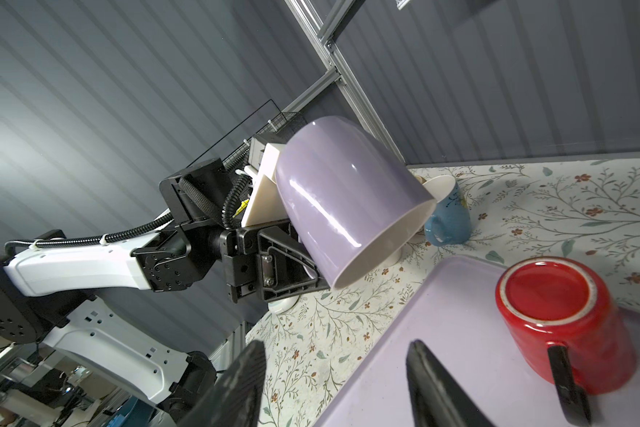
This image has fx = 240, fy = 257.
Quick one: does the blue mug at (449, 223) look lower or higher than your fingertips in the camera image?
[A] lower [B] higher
[B]

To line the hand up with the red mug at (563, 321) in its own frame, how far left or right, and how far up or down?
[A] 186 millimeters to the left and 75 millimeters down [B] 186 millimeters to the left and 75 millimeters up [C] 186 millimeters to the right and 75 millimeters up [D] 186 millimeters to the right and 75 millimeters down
[D]

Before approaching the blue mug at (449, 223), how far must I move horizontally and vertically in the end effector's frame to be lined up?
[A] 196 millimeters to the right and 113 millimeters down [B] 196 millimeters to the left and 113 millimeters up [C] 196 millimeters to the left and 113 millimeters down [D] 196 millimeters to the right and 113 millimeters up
[A]

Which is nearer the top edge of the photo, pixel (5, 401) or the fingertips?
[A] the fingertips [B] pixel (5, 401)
[A]

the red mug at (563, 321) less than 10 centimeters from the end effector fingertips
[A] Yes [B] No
[B]

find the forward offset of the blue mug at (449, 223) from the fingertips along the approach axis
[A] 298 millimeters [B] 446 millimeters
[A]

